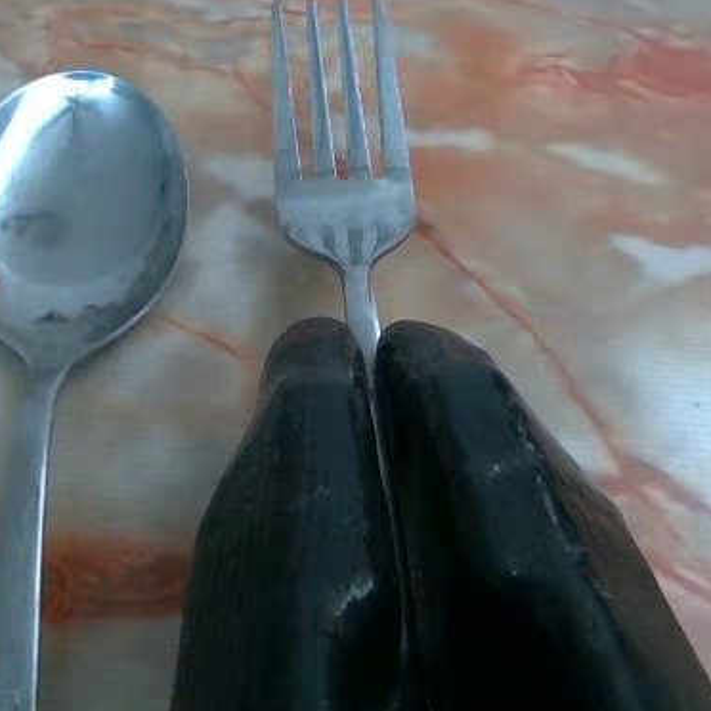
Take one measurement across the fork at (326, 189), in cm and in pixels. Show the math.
Physical span ≈ 2.6 cm
Edge pixels: (275, 194), (412, 181)
Span in pixels = √((412 - 275)² + (194 - 181)²) = 138 px
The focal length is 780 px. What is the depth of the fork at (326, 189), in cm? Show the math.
Depth = focal length · physical span / span in pixels = 780 · 2.6 / 138 = 14.7 cm
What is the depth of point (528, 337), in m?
0.129
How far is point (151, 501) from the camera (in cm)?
10.9
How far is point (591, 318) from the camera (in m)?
0.132
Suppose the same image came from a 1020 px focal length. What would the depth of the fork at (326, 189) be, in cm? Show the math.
Depth = focal length · physical span / span in pixels = 1020 · 2.6 / 138 = 19.2 cm
